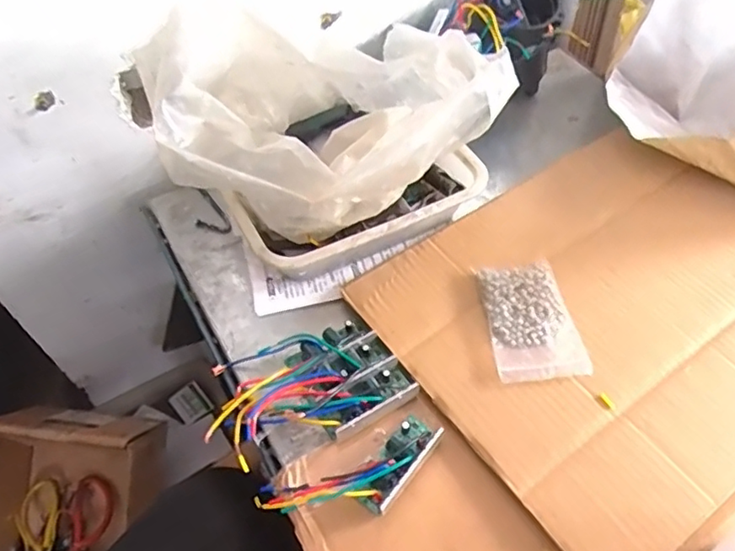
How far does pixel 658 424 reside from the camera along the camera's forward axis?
1.615ft

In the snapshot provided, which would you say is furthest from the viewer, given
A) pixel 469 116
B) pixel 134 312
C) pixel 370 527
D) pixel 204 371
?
pixel 204 371

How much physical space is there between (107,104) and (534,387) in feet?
1.59

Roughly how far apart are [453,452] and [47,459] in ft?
2.06

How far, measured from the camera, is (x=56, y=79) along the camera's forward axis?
0.55 m

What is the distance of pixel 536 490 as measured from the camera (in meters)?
0.46

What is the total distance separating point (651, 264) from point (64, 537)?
0.81m

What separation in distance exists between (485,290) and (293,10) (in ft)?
1.10

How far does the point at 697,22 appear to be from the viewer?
686 mm

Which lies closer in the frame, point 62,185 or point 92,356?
point 62,185

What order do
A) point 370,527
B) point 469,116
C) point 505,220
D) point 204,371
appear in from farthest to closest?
1. point 204,371
2. point 505,220
3. point 370,527
4. point 469,116

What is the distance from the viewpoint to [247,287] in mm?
594

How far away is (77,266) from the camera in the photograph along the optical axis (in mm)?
707

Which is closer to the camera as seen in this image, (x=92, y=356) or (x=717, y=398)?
(x=717, y=398)

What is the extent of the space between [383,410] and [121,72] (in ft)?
1.34

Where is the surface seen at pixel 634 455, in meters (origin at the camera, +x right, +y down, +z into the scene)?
(0.213, 0.144, 0.478)

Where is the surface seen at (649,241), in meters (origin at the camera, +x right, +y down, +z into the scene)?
(0.276, -0.033, 0.585)

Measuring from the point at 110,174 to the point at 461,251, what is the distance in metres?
0.38

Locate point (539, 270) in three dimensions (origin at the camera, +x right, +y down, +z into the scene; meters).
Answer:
(0.164, -0.004, 0.570)

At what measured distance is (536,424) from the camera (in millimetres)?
489

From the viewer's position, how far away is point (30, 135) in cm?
57.7

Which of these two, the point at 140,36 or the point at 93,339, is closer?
the point at 140,36

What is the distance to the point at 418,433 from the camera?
491 millimetres
